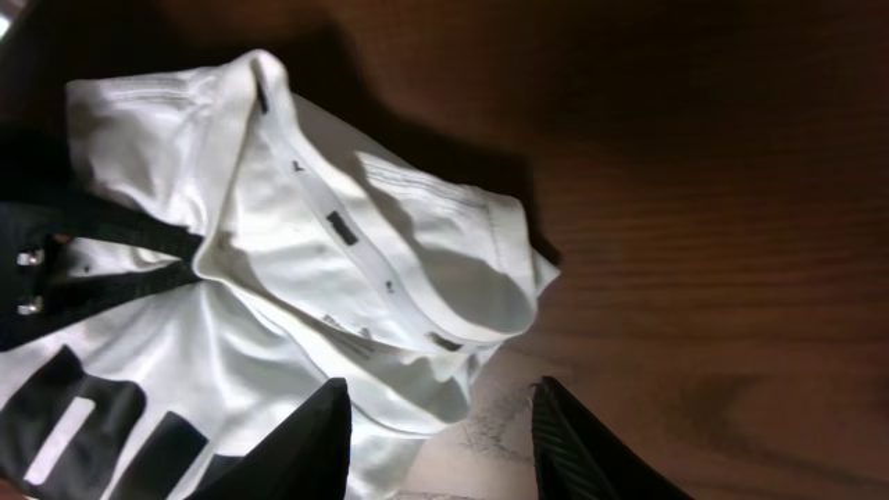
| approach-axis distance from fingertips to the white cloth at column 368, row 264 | 8.1cm |
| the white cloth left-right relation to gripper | left |
